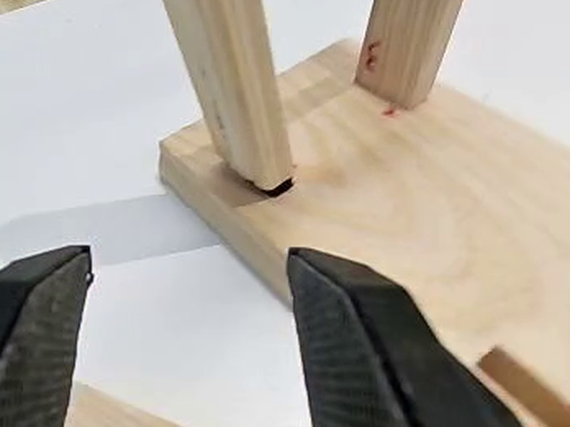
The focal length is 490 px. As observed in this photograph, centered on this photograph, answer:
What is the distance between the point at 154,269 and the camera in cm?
23.3

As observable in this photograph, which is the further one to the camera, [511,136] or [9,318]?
[511,136]

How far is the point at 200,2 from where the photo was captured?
0.154 metres

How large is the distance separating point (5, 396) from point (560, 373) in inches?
6.97

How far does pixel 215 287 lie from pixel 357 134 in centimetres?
10.2

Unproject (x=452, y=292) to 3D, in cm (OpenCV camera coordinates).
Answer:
(6.1, 3.0, 19.9)

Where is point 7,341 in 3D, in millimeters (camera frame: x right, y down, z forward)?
(-35, 16, 58)

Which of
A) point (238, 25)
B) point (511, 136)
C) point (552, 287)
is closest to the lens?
point (238, 25)

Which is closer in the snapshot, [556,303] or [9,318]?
[9,318]

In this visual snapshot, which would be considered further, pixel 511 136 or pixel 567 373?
pixel 511 136

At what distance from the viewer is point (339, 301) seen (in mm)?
75

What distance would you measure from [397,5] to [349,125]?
55mm

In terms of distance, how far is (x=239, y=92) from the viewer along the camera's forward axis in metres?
0.181

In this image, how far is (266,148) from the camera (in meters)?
0.204

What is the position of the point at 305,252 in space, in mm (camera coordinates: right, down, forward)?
(4, 7, 97)

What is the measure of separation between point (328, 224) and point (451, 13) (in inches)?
4.25

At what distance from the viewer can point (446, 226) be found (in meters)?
0.220

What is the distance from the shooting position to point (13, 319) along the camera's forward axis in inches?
2.40

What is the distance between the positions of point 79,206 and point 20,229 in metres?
0.033

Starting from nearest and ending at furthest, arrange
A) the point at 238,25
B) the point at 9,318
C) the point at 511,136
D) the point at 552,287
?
the point at 9,318
the point at 238,25
the point at 552,287
the point at 511,136

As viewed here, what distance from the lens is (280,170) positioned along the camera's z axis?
21.7 centimetres

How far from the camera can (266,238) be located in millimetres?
215

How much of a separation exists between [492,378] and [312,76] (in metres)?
0.179
